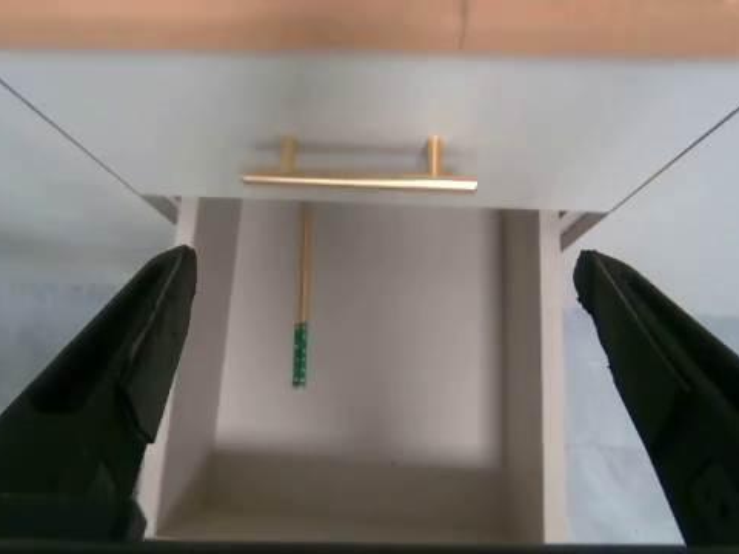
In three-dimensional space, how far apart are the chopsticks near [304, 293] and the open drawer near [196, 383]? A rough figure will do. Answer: About 15 cm
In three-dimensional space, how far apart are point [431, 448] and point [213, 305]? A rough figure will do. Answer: About 28 cm
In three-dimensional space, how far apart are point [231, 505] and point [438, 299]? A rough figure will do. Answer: About 32 cm
